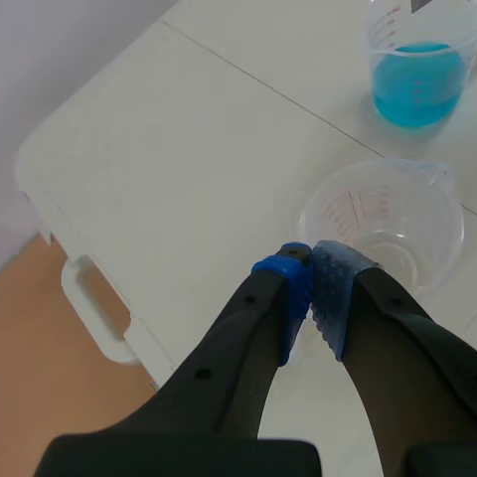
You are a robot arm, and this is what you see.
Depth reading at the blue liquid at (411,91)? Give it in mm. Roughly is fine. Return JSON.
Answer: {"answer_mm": 306}
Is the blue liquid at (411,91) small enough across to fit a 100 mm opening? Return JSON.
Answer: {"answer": true}
